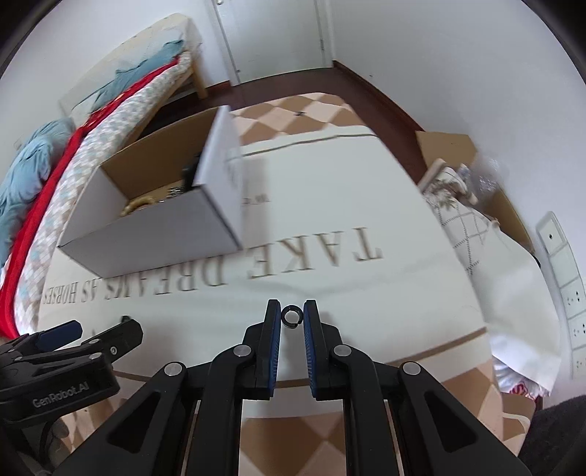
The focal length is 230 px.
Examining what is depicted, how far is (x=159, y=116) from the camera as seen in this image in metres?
1.619

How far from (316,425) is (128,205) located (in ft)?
1.017

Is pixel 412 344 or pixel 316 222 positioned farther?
pixel 316 222

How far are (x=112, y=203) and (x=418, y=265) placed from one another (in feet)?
1.078

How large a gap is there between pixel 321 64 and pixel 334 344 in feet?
7.426

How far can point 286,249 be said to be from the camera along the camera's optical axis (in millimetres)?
167

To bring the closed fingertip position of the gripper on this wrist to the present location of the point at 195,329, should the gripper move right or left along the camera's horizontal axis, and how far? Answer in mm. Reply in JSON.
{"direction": "left", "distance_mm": 70}

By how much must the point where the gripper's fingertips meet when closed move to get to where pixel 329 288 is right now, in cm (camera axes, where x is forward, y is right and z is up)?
(1.8, 2.4, 1.0)

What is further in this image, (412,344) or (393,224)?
(393,224)

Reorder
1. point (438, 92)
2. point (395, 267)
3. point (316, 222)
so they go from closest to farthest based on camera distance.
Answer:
point (395, 267), point (316, 222), point (438, 92)

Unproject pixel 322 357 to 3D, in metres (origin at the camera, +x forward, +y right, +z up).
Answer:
(0.074, 0.011, -0.039)

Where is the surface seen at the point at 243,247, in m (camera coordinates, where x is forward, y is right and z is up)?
(0.173, -0.038, 0.001)

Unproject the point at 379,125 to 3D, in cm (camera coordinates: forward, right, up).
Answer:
(96.7, 45.1, 62.9)

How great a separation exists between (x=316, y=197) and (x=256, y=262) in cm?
7.5

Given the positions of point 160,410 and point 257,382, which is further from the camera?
point 257,382

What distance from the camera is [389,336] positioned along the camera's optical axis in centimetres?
12.5

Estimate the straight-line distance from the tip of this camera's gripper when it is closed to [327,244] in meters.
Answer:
0.059

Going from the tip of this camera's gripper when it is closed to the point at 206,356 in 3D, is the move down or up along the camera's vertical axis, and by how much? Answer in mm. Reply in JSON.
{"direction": "down", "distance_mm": 37}

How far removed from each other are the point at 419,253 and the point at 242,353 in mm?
140

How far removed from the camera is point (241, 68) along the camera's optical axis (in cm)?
147.9

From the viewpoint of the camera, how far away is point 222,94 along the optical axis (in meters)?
1.535

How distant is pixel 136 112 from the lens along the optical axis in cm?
62.3

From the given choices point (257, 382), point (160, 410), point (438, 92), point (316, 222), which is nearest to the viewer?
point (160, 410)

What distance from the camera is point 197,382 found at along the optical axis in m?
0.062

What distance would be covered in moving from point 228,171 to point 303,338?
0.428ft

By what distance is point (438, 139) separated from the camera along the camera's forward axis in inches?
19.83

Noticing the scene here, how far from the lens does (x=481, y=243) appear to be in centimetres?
37.9
